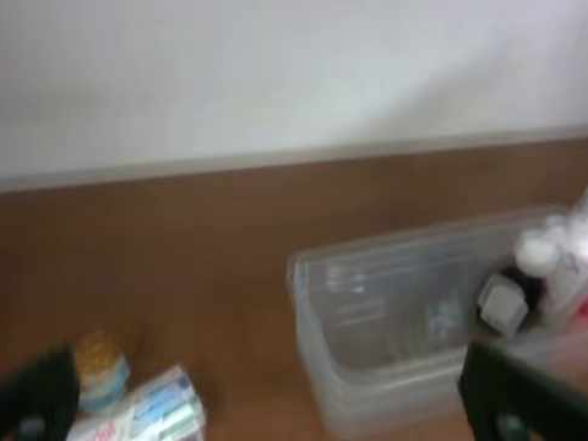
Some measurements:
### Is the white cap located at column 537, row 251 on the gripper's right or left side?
right

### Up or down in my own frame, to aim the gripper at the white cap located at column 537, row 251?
down

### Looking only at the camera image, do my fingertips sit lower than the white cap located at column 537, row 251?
yes

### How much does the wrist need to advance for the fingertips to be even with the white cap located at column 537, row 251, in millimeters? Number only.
241

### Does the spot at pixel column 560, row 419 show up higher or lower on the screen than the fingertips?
lower

